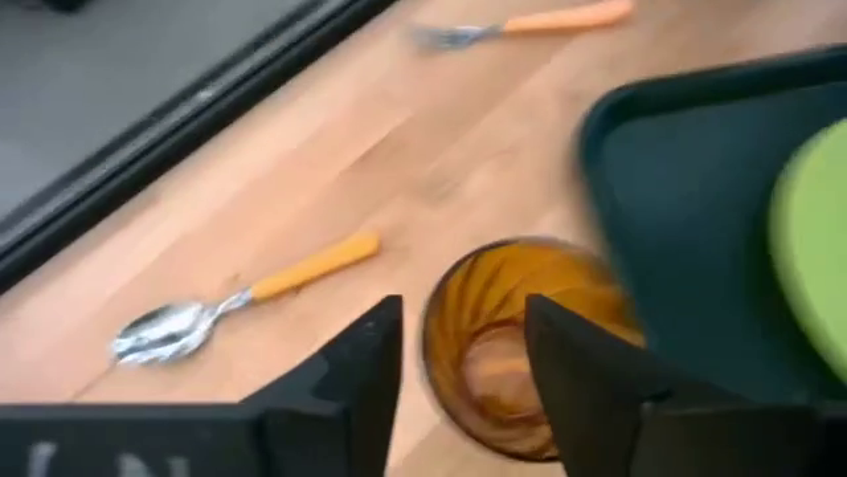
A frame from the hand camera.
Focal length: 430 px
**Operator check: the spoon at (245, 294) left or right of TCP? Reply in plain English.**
With respect to the fingers, the spoon at (245, 294) is located on the left.

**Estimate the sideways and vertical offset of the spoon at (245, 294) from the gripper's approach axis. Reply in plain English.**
To center the spoon at (245, 294) on the tool axis, the gripper moves 15 centimetres left and 9 centimetres down.

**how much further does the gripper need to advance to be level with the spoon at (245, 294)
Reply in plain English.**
Moving straight along its axis, the tool tip reaches the level of the spoon at (245, 294) after 19 centimetres.

